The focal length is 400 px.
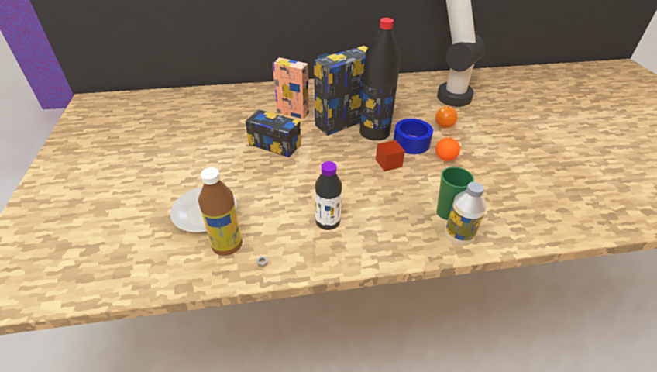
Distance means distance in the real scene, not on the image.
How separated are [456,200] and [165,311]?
591 mm

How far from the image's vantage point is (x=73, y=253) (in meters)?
0.802

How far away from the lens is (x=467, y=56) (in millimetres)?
1137

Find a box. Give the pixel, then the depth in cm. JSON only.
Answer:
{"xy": [291, 87], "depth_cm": 112.7}

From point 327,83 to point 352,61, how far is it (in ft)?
0.279

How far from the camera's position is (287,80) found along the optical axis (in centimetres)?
111.8

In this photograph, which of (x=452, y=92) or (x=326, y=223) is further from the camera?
(x=452, y=92)

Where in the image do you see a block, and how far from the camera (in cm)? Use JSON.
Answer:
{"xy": [390, 155], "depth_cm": 97.6}

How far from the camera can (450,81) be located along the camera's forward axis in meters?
1.228

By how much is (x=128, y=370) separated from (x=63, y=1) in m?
1.213

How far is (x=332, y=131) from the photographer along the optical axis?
3.674 ft

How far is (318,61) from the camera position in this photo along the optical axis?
3.334ft

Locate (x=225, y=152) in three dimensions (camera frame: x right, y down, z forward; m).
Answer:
(-0.272, -0.089, 1.057)

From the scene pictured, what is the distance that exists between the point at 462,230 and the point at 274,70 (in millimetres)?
665

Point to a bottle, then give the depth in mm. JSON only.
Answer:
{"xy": [219, 214], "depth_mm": 726}

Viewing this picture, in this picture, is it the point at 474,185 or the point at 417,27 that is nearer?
the point at 474,185

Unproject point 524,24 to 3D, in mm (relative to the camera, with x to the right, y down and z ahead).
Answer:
(676, -556, 1375)

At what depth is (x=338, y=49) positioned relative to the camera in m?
1.329

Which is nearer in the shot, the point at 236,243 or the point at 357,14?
the point at 236,243

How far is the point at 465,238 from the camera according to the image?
2.676 feet
